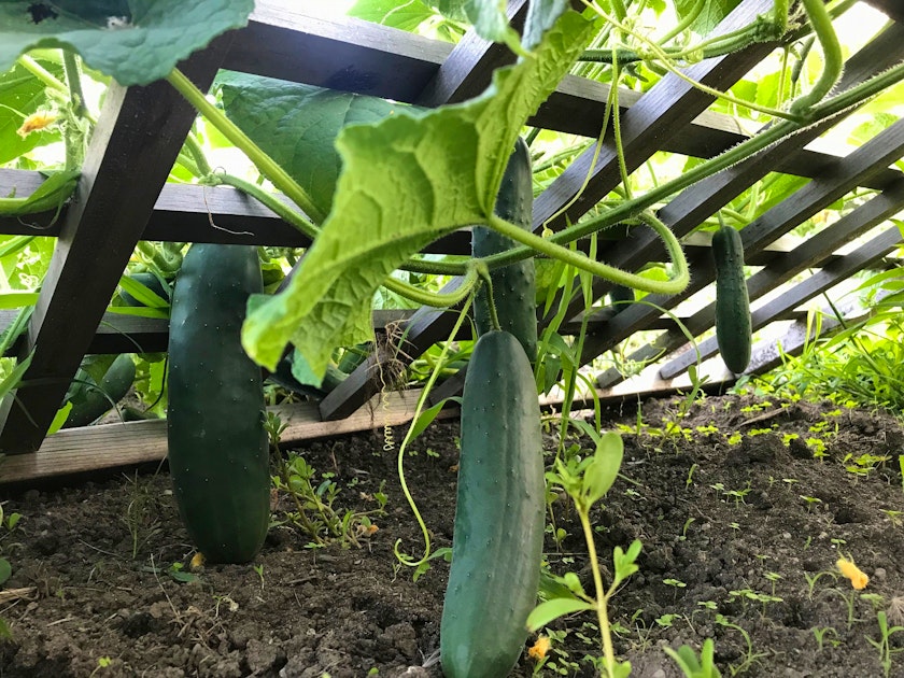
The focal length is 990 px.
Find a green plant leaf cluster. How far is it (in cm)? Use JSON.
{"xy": [405, 202], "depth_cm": 41.2}
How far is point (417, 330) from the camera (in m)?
0.909
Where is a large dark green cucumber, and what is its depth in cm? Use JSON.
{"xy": [216, 405], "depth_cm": 68.0}
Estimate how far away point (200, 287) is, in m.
0.697
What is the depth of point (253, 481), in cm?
68.6
